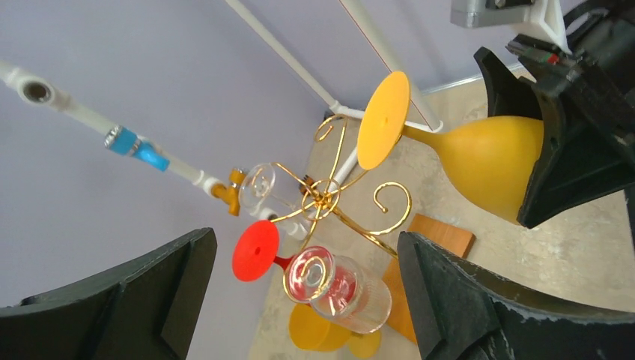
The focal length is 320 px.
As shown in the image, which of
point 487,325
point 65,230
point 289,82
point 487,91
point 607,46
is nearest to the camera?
point 487,325

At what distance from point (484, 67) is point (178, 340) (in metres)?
0.288

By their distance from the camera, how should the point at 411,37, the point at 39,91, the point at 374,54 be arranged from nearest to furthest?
the point at 39,91
the point at 411,37
the point at 374,54

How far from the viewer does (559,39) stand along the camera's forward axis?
20.2 centimetres

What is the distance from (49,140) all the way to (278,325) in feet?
1.897

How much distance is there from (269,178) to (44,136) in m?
0.404

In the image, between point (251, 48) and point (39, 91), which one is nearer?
point (39, 91)

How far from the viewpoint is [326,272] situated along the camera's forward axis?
0.993 feet

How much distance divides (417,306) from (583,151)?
18.2cm

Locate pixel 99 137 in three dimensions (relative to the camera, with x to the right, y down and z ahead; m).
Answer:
(-0.408, -0.083, 0.582)

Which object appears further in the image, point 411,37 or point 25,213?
point 411,37

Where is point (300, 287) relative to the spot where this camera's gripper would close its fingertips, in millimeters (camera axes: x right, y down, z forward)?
(-13, 75, 158)

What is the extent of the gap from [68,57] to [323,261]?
583mm

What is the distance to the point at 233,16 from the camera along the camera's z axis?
2.664 feet

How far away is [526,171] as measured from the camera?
23.7 centimetres

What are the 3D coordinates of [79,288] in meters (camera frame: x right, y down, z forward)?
(-0.061, 0.026, 0.079)

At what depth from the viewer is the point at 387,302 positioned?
0.355 meters

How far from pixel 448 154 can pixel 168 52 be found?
0.657 m

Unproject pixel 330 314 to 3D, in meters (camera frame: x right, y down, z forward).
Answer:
(0.008, 0.132, 0.321)

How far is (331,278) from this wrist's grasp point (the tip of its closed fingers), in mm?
161

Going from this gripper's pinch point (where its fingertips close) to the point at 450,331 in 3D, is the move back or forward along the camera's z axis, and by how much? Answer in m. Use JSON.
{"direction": "back", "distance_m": 0.059}

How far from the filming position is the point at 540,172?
227mm

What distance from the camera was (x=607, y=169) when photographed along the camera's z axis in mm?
218

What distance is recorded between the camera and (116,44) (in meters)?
0.607

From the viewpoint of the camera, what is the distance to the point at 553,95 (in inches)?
7.47

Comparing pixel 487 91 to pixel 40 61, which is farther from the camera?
pixel 40 61

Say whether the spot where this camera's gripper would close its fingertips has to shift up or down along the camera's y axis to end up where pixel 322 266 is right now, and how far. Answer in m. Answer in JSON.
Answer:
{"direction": "down", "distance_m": 0.056}
